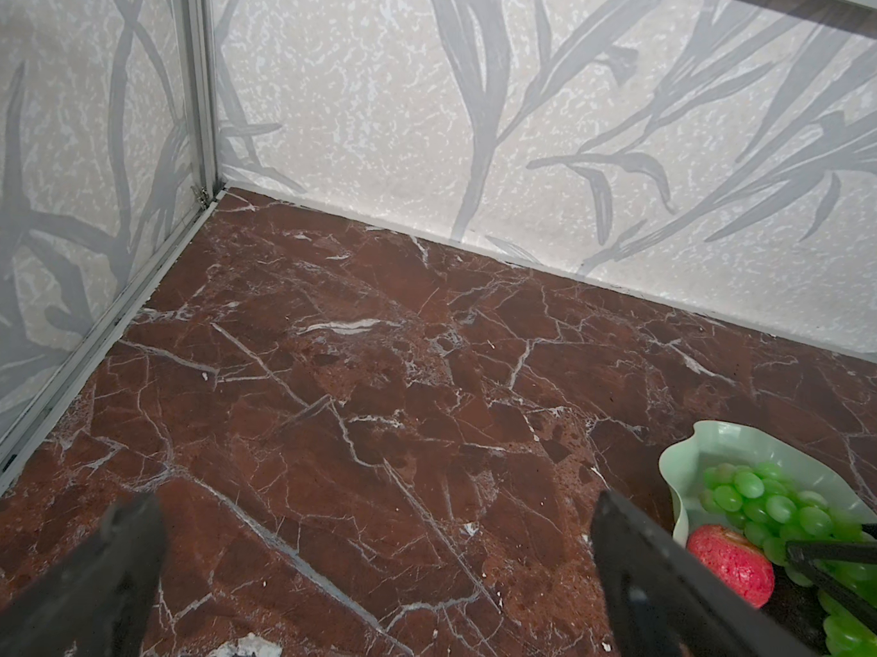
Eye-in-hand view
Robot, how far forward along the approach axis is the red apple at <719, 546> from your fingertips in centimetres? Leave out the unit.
15.7
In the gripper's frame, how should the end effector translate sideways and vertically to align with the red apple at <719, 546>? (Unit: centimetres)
right: 28.3, down: 25.9
